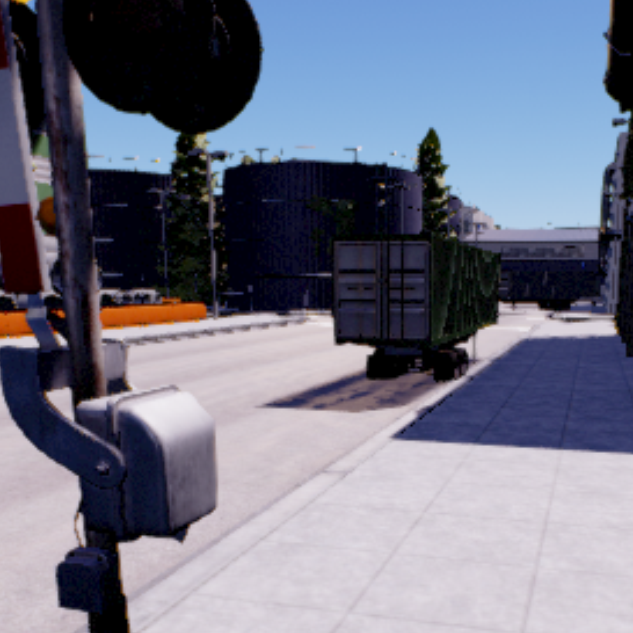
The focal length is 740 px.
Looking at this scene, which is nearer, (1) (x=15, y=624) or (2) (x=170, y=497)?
(2) (x=170, y=497)

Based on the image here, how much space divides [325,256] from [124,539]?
2444 inches

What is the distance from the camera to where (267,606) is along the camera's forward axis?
523 cm

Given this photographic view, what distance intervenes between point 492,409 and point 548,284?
5637 centimetres

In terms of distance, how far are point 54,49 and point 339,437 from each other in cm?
933

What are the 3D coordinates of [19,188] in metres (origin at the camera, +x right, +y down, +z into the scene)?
(-1.52, -0.61, 4.31)

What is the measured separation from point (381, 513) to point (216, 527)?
1.83 metres

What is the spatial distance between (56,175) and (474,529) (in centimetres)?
474

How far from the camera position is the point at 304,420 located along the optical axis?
46.7ft

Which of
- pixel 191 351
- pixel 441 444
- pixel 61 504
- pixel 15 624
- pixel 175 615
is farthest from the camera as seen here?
pixel 191 351

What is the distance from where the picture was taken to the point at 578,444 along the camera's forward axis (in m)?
10.6

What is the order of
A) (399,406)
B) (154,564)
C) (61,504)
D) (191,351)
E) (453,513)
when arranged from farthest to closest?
(191,351)
(399,406)
(61,504)
(453,513)
(154,564)

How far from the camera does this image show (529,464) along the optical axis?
934 centimetres

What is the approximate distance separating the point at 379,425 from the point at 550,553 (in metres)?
7.60

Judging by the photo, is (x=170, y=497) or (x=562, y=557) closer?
(x=170, y=497)

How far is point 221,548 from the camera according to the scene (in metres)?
6.44

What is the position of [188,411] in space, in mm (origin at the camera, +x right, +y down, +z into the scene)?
(-685, 555, 4163)

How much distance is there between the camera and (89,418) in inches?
155

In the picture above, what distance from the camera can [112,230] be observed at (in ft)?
241

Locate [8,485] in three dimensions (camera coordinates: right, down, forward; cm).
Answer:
(-394, 227, 987)

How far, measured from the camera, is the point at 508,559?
5.98 metres

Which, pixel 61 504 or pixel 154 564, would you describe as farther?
pixel 61 504

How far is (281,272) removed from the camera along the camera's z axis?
66503mm
